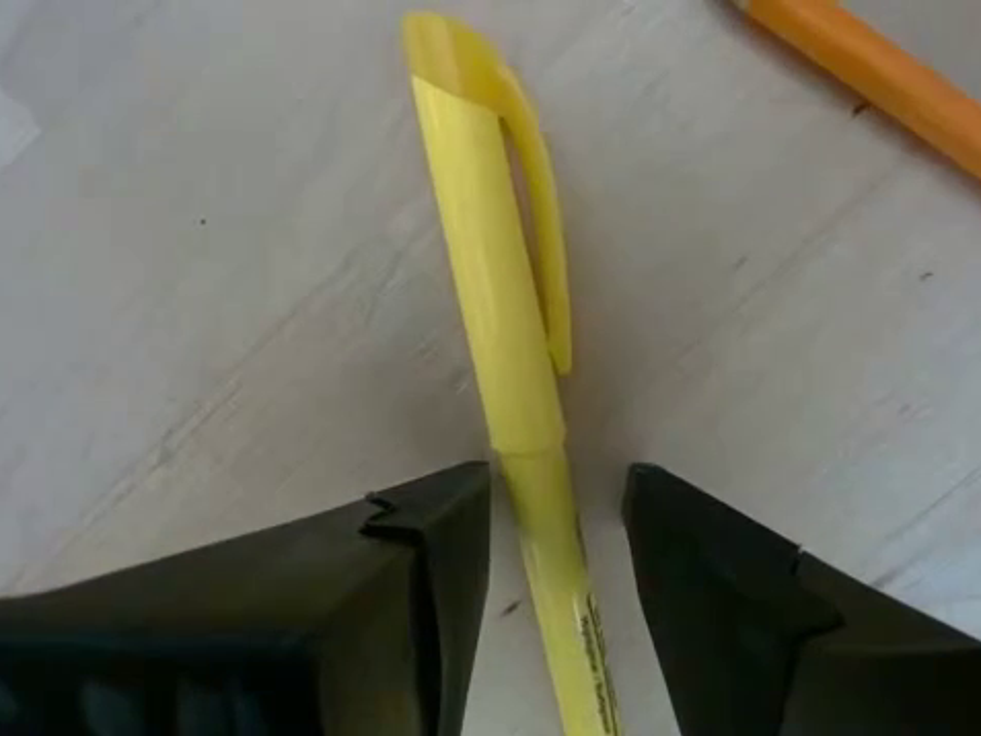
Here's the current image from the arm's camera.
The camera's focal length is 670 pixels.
In this image, the yellow pen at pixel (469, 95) sits on the gripper's left.
In the gripper's camera frame, the direction toward the yellow pen is up.
